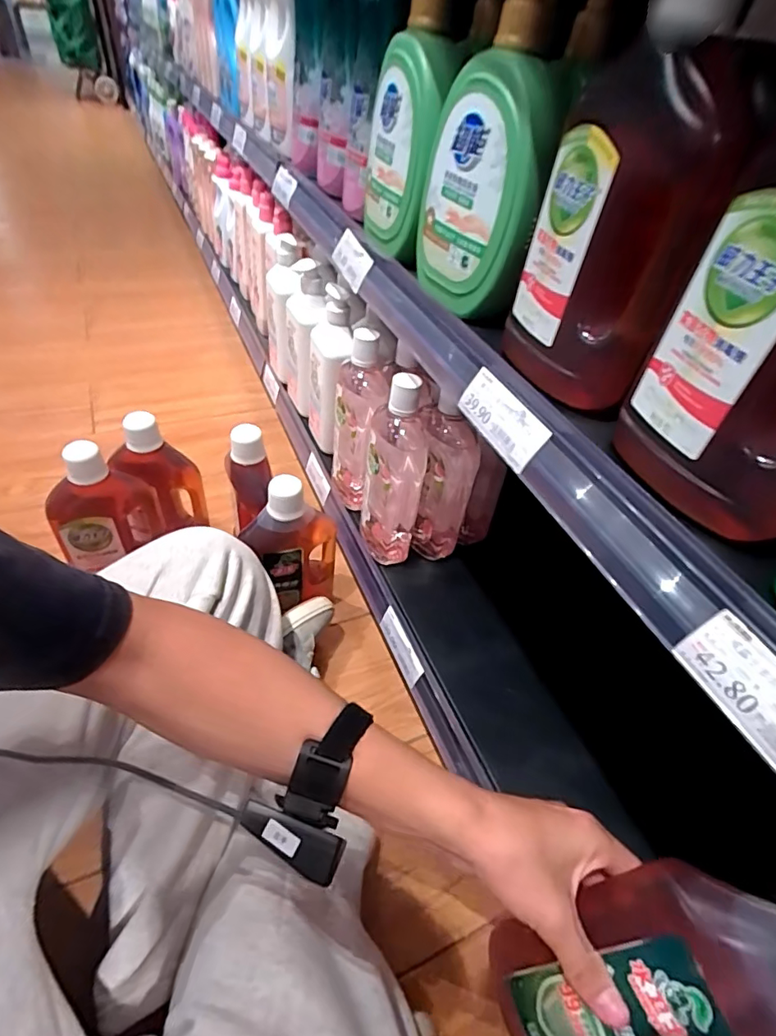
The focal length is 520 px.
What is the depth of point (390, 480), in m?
0.61
